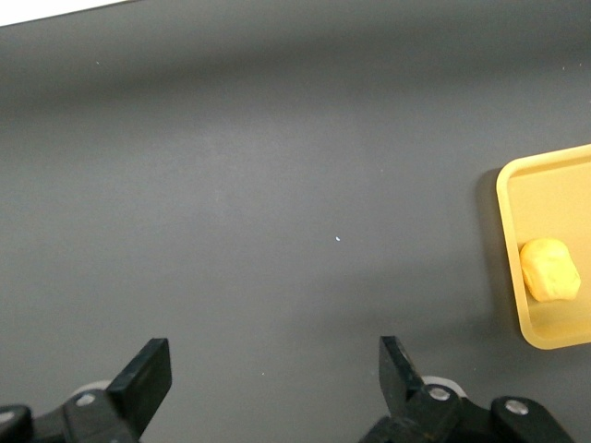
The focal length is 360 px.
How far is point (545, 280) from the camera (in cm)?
46.3
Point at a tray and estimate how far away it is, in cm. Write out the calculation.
Pixel: (545, 188)
Edge pixels: (543, 153), (543, 348)
Span in the image = 348 - 153 = 195 px
Real span ≈ 26.6 cm
Depth = focal length × real span / span in the image = 360 × 26.6 / 195 = 49.1 cm
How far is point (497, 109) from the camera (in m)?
0.502
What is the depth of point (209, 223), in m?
0.517
